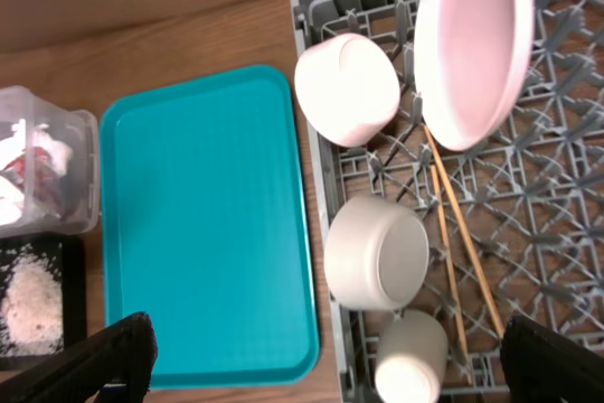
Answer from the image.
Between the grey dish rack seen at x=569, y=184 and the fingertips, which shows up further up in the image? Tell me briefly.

The grey dish rack seen at x=569, y=184 is further up in the image.

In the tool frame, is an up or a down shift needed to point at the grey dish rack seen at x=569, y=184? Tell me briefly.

Move down.

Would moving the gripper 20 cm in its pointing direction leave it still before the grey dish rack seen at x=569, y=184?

Yes

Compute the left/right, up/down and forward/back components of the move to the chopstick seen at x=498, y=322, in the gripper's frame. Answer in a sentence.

The gripper should go 17.7 cm right, 20.2 cm down and 21.9 cm forward.

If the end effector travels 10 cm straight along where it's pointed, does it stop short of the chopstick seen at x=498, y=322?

Yes

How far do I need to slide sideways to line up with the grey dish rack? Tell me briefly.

25.7 cm right, roughly.

